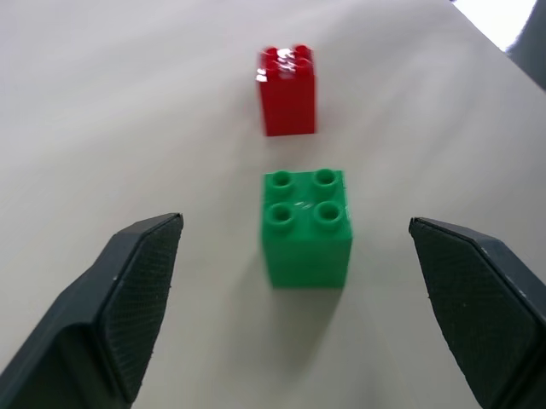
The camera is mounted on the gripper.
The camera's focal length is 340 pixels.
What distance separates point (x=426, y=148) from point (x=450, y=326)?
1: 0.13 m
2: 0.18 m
1
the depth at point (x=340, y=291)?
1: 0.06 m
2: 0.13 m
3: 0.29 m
2
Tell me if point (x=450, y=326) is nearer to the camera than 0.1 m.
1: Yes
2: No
1
